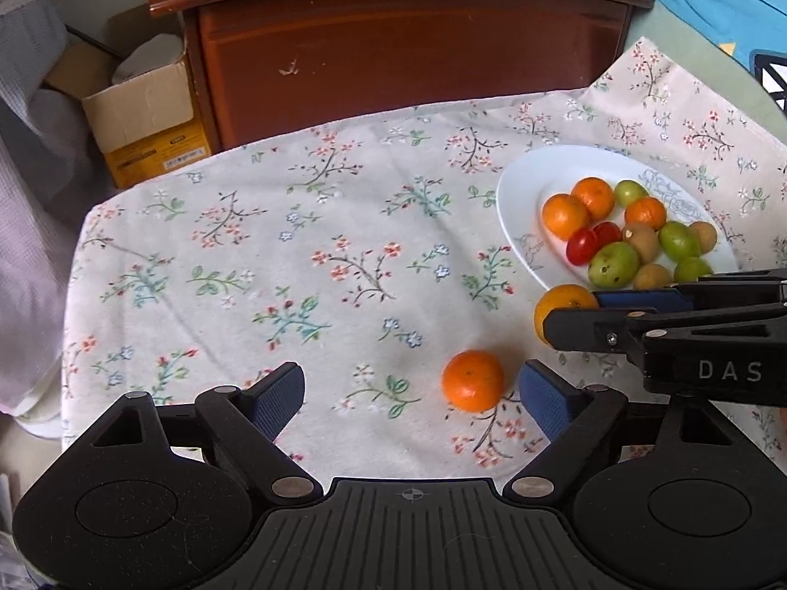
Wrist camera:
how far away is the white plate from the camera in this shot -> ~31.0 centimeters
Checking: how far is the small orange @ column 472, row 381 from my camera right now? -> ~17.7 centimeters
Let's figure out how wide the small orange @ column 472, row 381 is. -> ~2.9 centimeters
I'd like the distance from the camera to the floral cloth. -> ~25.5 centimeters
